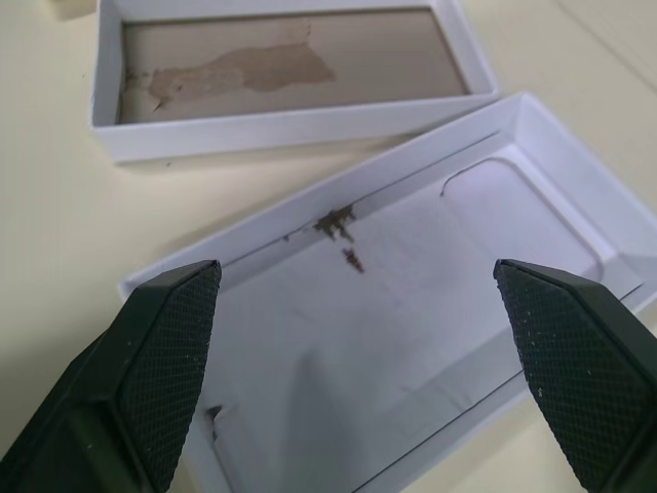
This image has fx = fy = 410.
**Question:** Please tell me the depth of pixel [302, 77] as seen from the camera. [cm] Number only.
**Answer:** 22.3

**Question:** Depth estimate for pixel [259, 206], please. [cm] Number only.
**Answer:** 19.1

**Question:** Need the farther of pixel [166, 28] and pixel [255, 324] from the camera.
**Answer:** pixel [166, 28]

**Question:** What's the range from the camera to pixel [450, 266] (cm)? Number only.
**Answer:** 18.6

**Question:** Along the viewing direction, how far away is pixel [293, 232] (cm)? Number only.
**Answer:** 18.4

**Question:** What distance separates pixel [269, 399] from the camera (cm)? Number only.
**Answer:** 15.5

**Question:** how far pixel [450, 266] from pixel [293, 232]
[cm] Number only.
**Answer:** 7.4

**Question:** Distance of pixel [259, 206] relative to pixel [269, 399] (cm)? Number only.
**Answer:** 8.6

